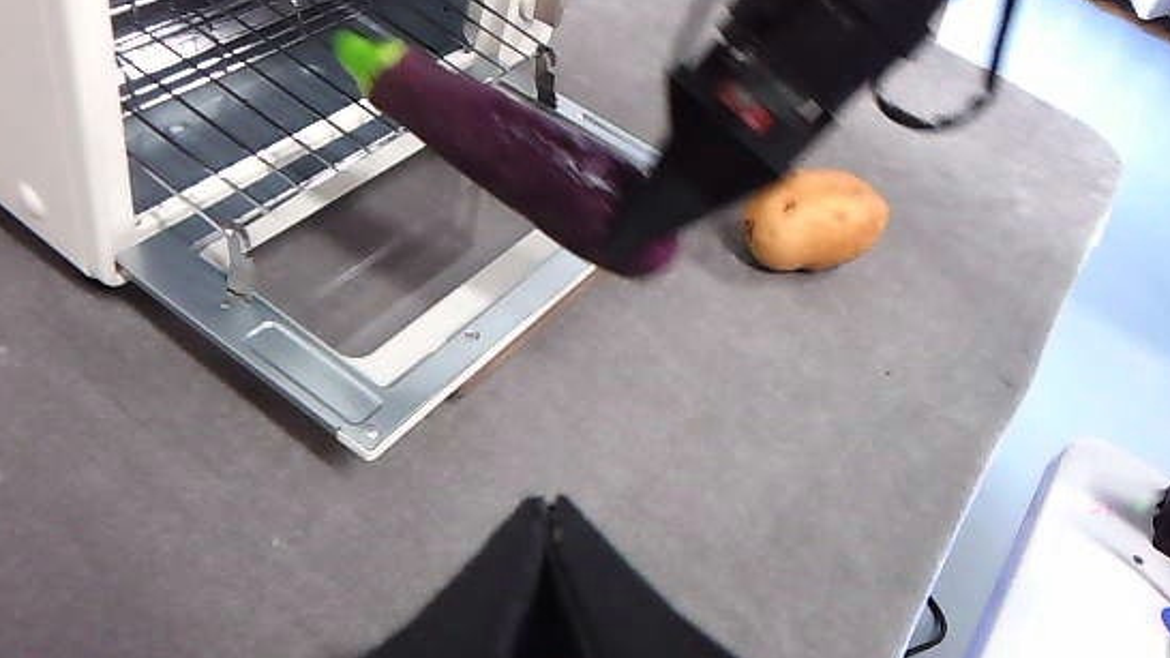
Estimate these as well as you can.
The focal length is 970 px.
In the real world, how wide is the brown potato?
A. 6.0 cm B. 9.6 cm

A

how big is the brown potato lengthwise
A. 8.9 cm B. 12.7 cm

A

